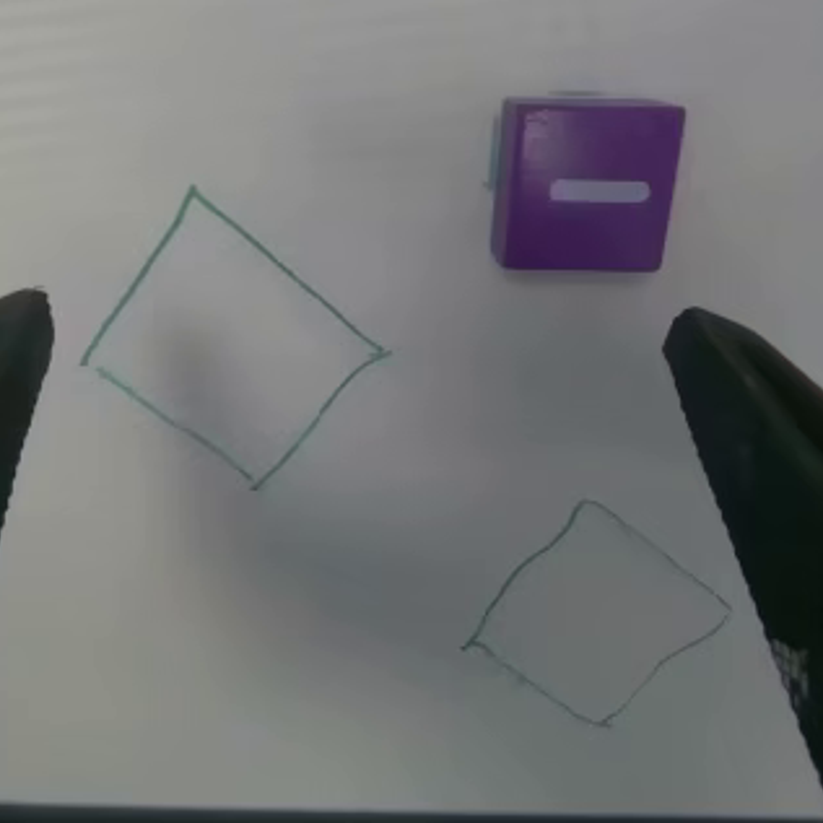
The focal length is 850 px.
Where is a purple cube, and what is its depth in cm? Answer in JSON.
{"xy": [585, 146], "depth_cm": 14.7}
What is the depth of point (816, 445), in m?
0.095
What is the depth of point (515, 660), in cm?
20.8
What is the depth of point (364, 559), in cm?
19.9
